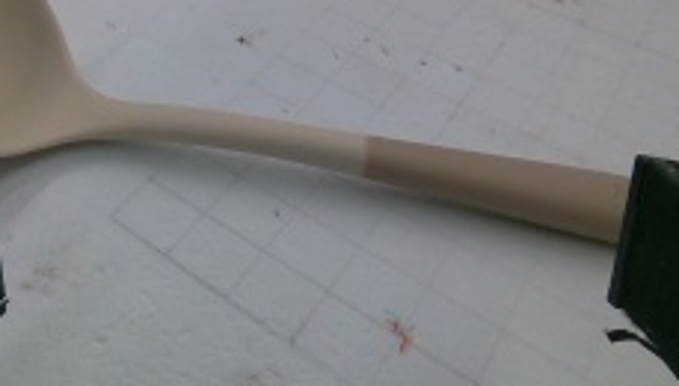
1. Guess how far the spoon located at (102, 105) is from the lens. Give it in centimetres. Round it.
It's 22 cm away.
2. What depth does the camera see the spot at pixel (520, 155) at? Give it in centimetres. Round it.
It's 24 cm away.
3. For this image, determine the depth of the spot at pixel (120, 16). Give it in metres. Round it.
Roughly 0.26 m.
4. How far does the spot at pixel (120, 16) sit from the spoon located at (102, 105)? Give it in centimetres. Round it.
roughly 6 cm
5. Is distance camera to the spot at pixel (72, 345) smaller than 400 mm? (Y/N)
Y
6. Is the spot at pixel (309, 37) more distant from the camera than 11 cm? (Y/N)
Y
